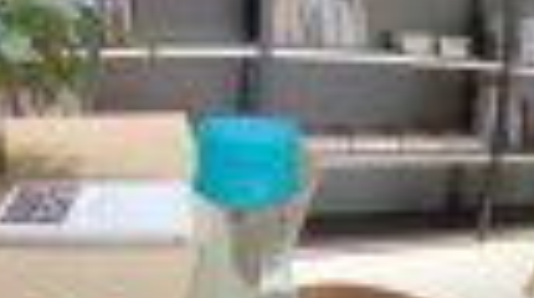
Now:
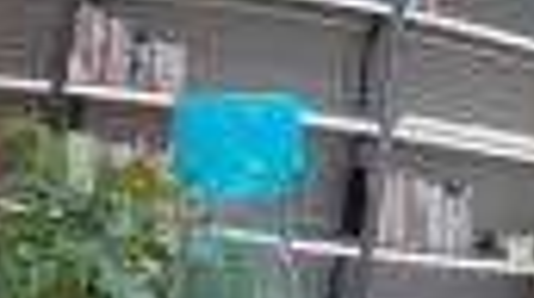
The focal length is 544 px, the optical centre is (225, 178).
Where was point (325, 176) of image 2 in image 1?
out of view
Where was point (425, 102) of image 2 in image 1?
out of view
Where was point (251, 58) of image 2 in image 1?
out of view
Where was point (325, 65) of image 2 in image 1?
out of view
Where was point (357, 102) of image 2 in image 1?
out of view
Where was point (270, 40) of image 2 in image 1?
out of view
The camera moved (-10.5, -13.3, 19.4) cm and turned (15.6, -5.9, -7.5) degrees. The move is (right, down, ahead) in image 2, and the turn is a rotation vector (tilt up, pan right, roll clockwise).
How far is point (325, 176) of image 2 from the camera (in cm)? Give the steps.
Same point in image 1: out of view, so can't triangulate
Depth by eye ≈ 205.9 cm
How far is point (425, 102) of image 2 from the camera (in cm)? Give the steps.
Same point in image 1: out of view, so can't triangulate
Depth by eye ≈ 202.9 cm
